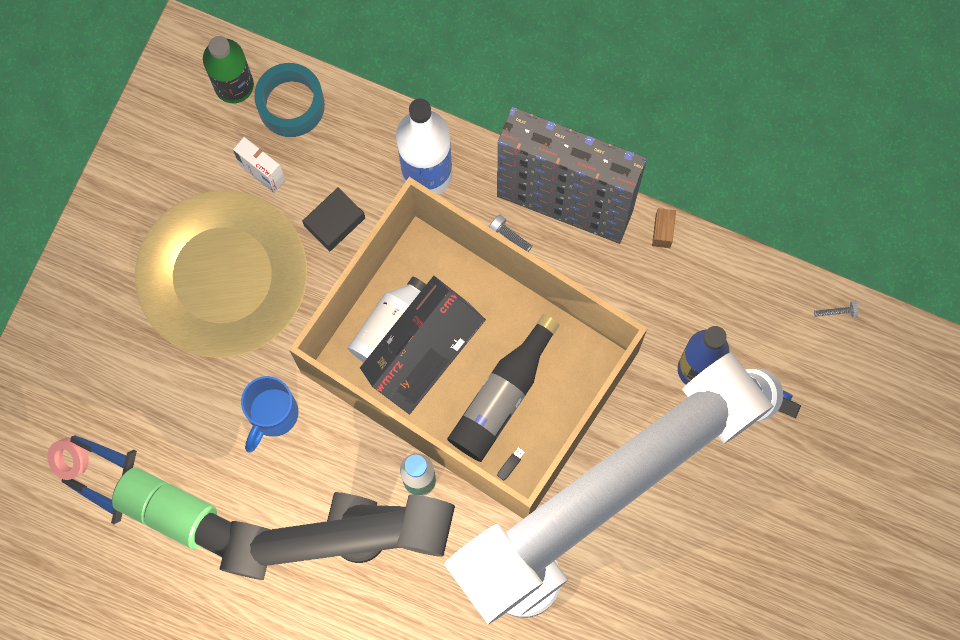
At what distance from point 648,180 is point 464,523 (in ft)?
3.546

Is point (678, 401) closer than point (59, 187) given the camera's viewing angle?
Yes

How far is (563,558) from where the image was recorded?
9.088 feet

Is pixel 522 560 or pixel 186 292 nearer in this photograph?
pixel 522 560

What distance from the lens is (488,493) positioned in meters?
2.762

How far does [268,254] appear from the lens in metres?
2.865

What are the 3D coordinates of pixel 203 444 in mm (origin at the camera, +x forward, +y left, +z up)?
(2809, 405, -182)

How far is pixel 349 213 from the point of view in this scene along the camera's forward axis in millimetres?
2848

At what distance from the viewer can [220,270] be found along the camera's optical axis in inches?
112.64

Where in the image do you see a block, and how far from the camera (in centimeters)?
(664, 228), 283.3 centimeters

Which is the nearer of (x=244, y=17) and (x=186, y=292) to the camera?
(x=186, y=292)

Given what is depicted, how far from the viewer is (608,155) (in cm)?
261.4

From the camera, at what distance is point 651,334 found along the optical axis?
284.0 centimetres

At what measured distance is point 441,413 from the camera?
2814 mm

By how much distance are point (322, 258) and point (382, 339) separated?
18.9cm

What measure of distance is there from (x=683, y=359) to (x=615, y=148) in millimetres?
333

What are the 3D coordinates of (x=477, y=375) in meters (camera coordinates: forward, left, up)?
(2.826, 0.004, -0.082)

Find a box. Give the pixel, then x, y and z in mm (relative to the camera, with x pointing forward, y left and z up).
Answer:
(259, 164), at (2813, 324, 228)

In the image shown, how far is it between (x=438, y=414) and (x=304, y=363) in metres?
0.232
